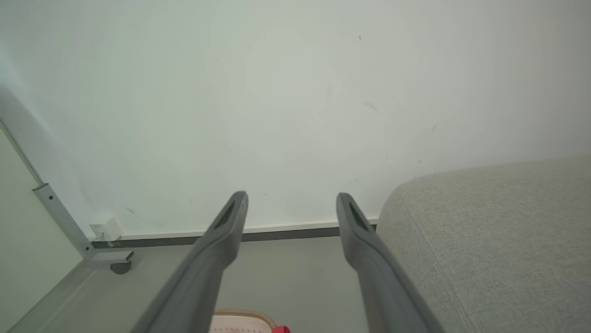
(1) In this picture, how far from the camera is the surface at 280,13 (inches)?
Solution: Roughly 20.0 in.
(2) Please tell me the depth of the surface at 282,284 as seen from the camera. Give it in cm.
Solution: Depth: 67.4 cm.
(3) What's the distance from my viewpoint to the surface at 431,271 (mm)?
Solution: 272 mm, roughly.
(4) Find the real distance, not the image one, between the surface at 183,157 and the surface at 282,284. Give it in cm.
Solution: Just about 50.8 cm.
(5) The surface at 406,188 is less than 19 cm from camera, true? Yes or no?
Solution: No
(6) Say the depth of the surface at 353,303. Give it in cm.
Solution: Roughly 58.2 cm from the viewpoint.
